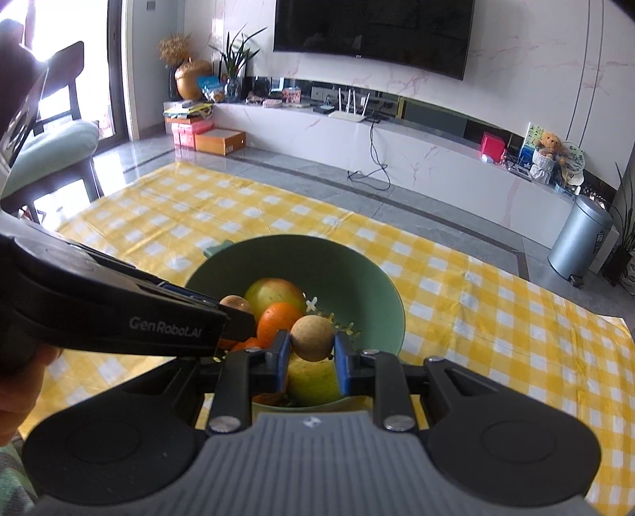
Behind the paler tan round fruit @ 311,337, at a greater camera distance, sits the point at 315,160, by 5 feet.
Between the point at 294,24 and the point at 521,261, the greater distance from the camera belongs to the point at 294,24.
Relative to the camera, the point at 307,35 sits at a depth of 5 feet.
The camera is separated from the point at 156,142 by 7 feet.
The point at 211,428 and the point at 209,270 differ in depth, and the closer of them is the point at 211,428.
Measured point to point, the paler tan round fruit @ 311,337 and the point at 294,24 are 7 feet apart.
